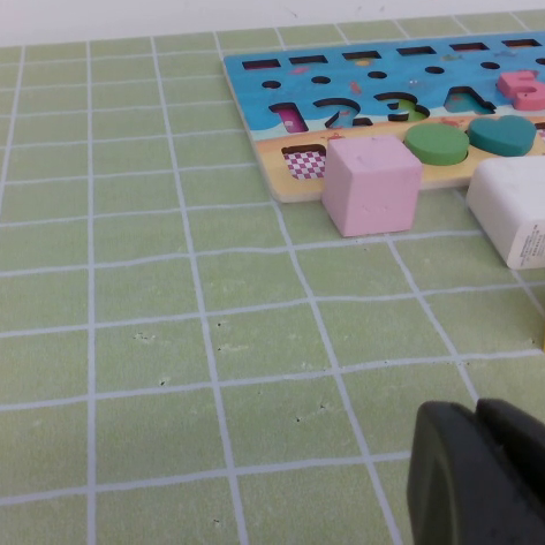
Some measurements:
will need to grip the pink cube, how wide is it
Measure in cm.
approx. 4.8 cm

